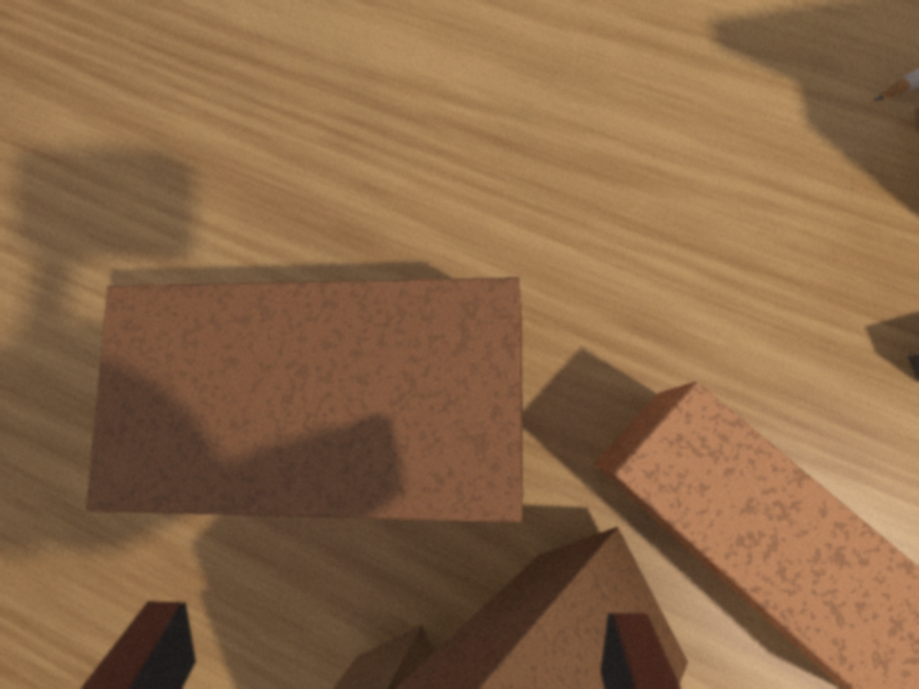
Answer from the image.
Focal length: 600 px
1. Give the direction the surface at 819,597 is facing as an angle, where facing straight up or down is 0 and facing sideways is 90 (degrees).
0°
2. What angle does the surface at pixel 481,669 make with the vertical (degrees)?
0°
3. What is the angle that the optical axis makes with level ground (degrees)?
79°
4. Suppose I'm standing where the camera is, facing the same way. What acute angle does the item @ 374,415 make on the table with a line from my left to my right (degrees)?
0°
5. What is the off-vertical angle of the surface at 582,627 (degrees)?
28°
